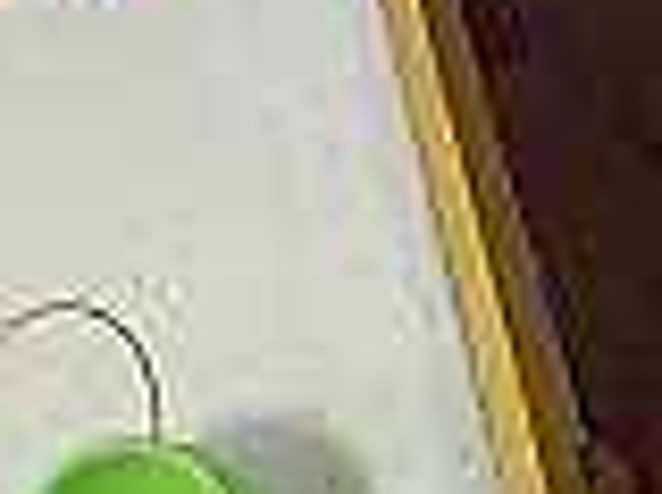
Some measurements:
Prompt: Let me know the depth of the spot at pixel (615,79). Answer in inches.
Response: 40.7

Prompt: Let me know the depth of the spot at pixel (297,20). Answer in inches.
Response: 13.1

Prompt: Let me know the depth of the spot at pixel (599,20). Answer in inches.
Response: 42.0

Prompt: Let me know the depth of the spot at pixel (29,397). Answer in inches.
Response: 13.8

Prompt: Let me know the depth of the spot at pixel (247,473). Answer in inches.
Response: 11.4

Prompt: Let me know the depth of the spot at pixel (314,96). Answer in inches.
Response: 12.6

